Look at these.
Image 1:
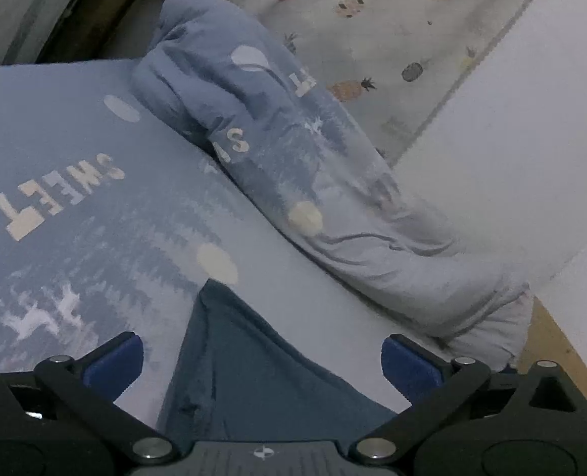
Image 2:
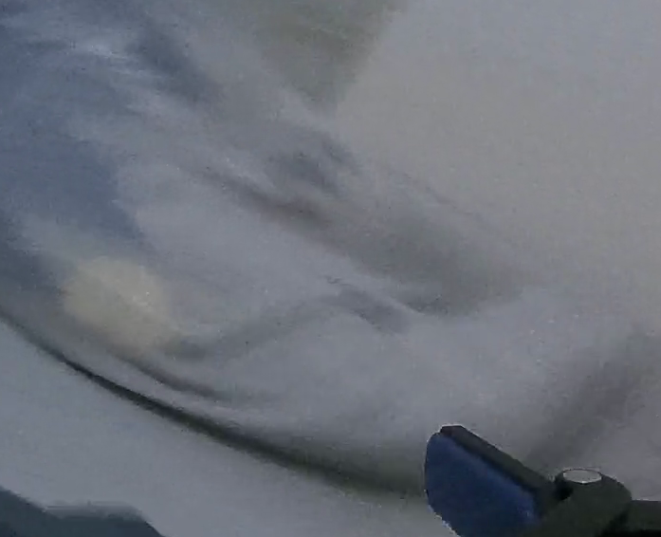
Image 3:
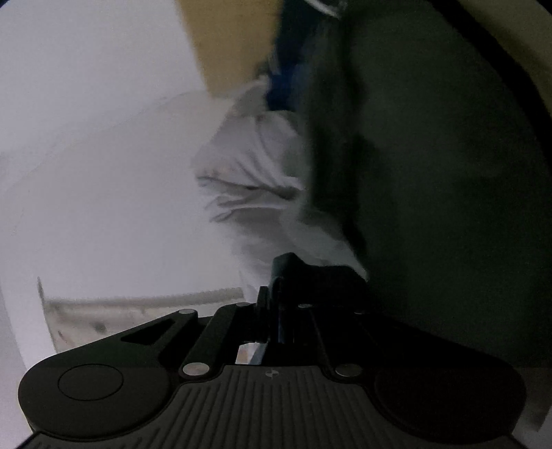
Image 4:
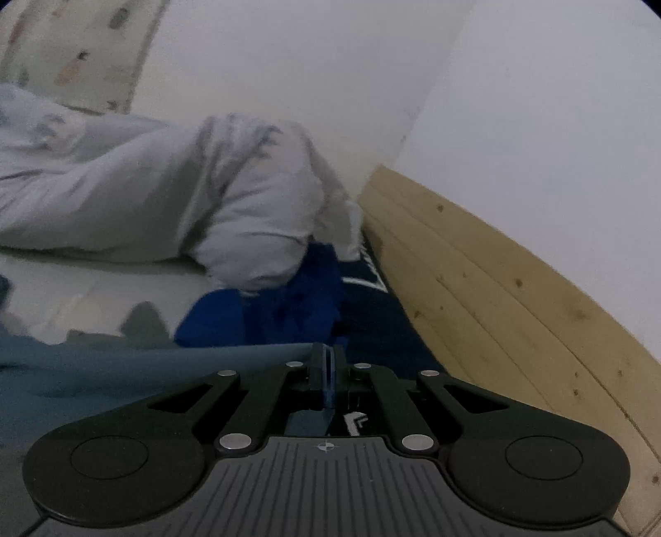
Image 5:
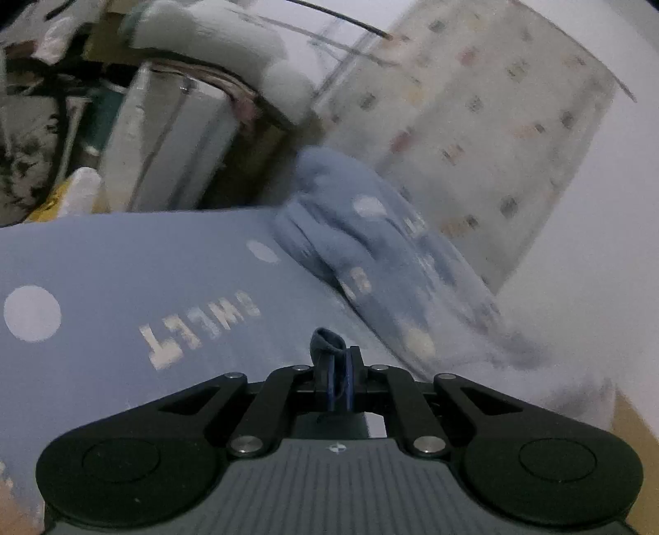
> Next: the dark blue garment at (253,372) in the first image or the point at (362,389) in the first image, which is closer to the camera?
The dark blue garment at (253,372) in the first image
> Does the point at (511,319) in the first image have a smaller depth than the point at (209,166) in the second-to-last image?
No
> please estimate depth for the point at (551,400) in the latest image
About 72 centimeters
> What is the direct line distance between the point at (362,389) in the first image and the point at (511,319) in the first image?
About 74 centimeters
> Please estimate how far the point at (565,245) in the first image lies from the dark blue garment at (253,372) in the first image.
About 169 centimeters
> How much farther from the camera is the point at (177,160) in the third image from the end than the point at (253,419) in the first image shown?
74 centimeters
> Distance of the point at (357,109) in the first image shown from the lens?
About 131 centimeters
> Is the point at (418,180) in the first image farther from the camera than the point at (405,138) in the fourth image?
Yes
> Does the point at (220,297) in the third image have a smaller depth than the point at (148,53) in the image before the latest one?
No
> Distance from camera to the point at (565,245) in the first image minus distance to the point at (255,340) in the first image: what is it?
About 98 centimeters
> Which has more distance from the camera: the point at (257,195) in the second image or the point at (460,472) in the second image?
The point at (257,195) in the second image
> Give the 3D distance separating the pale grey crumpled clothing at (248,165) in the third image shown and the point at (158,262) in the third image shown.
About 76 centimeters
